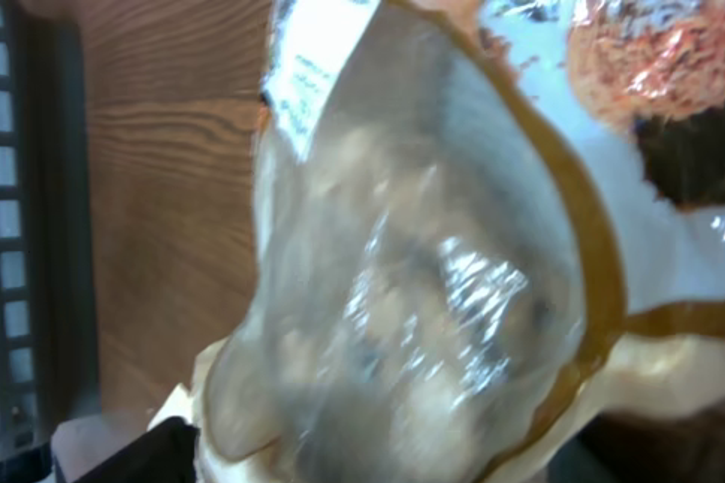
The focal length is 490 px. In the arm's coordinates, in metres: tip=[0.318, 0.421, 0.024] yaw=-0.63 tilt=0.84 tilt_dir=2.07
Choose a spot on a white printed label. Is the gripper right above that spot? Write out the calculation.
White printed label: pixel (314, 69)
Going straight down, the gripper lands at: (383, 445)
Offset right in the image ≈ -0.016 m
Offset up in the image ≈ 0.073 m
Image right, in the arm's axes = (cos(yaw), sin(yaw)) = (cos(-0.63), sin(-0.63)) = (0.808, -0.589)
Image up, in the arm's axes = (-sin(yaw), cos(yaw)) = (0.589, 0.808)
Move = offset right * image right + offset up * image up = -0.016 * (0.808, -0.589) + 0.073 * (0.589, 0.808) = (0.030, 0.068) m
Target = tip + move = (0.318, 0.421) + (0.030, 0.068) = (0.348, 0.489) m
Distance to move = sqrt(0.030^2 + 0.068^2) = 0.074 m
Lined up (within 0.02 m)? 0.074 >= 0.02, so no
